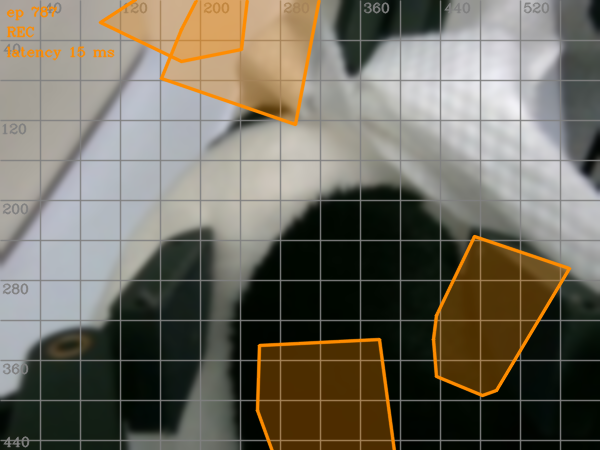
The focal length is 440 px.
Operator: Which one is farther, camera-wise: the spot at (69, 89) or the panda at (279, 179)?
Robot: the spot at (69, 89)
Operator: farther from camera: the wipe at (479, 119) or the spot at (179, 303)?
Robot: the wipe at (479, 119)
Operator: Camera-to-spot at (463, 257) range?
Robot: 10.5 cm
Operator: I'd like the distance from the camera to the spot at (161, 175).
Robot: 28.0 cm
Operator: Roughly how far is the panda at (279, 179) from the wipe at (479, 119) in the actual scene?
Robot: 5.4 cm
